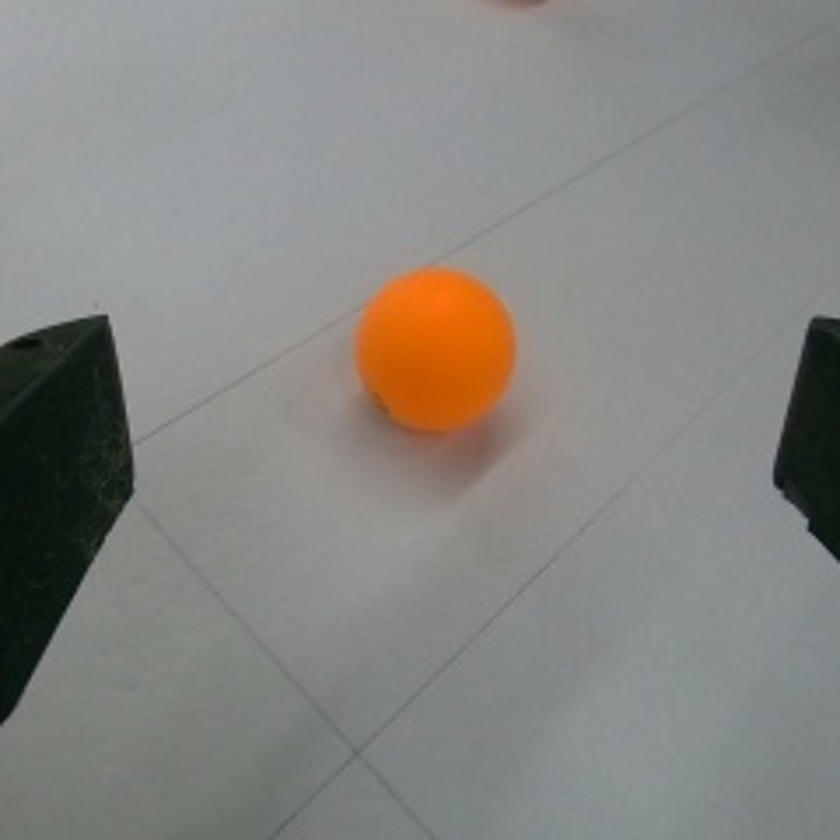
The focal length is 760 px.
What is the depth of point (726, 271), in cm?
25.3
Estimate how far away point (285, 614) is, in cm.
16.5
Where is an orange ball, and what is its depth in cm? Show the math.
Location: (435, 341)
Edges: (435, 267), (435, 428)
Size in pixels = 428 - 267 = 161 px
True size ≈ 3.9 cm
Depth = focal length × true size / size in pixels = 760 × 3.9 / 161 = 18.4 cm
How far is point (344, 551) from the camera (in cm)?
17.6
